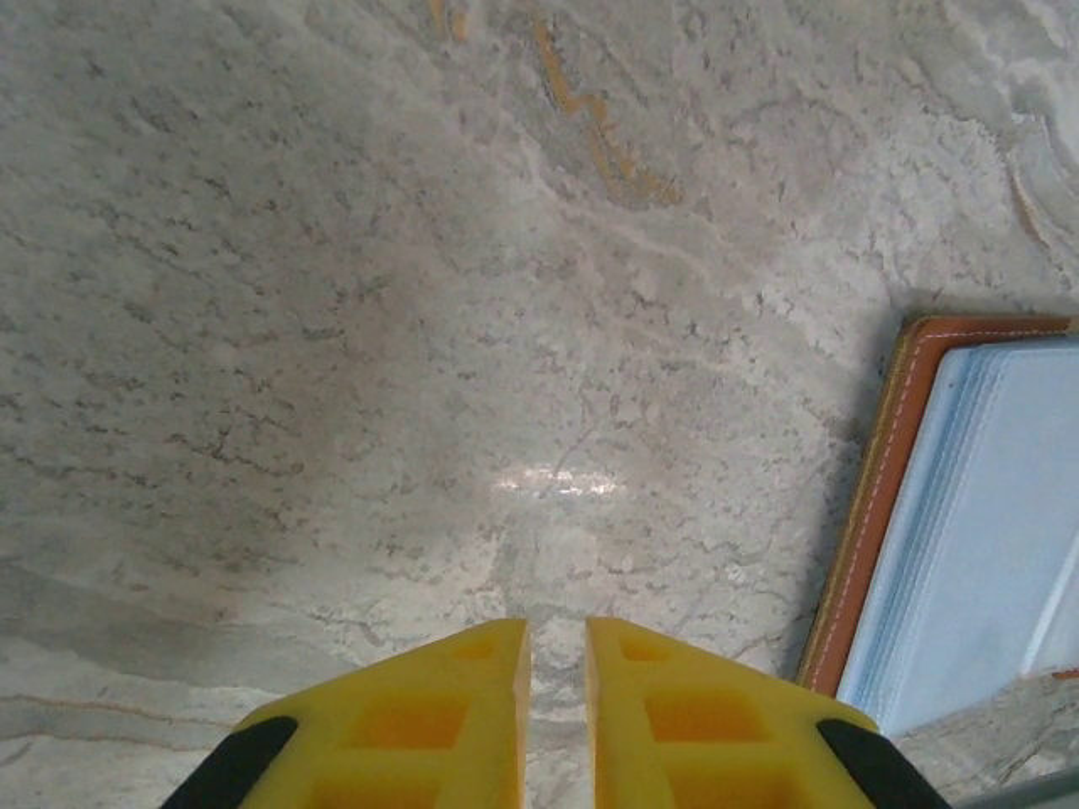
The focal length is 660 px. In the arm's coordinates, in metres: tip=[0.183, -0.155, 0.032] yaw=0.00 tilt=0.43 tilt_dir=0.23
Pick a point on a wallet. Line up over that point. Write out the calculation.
Wallet: pixel (870, 639)
Going straight down, the gripper lands at: (502, 569)
Error right in the picture ≈ 0.082 m
Error up in the picture ≈ -0.034 m
Picture right, in the arm's axes = (cos(yaw), sin(yaw)) = (cos(0.00), sin(0.00)) = (1.000, 0.000)
Picture up, in the arm's axes = (-sin(yaw), cos(yaw)) = (0.000, 1.000)
Move = error right × picture right + error up × picture up = 0.082 × (1.000, 0.000) + (-0.034) × (0.000, 1.000) = (0.082, -0.034) m
Goal = tip + move = (0.183, -0.155) + (0.082, -0.034) = (0.265, -0.189) m
Distance to move = √(0.082² + (-0.034)²) = 0.089 m
Lined up to begin with (within 0.02 m)? 0.089 ≥ 0.02, so no
